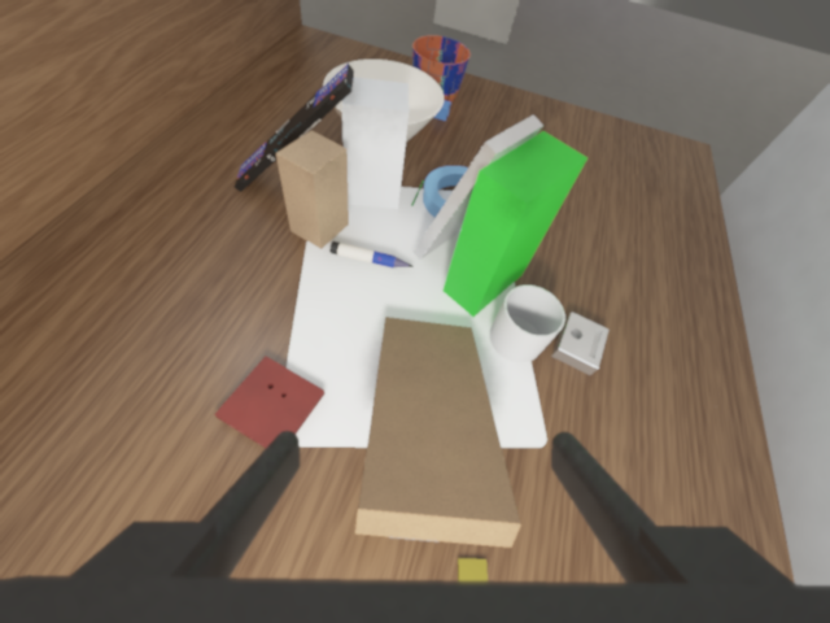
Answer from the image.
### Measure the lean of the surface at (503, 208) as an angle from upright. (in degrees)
0

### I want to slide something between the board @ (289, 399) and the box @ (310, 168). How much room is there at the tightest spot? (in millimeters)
175

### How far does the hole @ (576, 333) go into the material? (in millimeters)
12

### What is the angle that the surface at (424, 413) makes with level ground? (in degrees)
28

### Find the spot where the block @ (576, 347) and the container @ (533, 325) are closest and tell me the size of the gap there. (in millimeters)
15

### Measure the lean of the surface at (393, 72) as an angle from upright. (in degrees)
31

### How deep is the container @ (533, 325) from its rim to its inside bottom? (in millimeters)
63

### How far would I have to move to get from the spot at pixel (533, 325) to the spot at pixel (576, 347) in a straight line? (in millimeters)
59

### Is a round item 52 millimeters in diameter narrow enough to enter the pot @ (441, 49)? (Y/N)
Y

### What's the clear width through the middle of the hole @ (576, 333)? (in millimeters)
16

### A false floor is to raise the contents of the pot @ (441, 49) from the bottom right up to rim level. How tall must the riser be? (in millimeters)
70

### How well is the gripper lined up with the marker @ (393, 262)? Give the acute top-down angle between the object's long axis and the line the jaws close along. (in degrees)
11

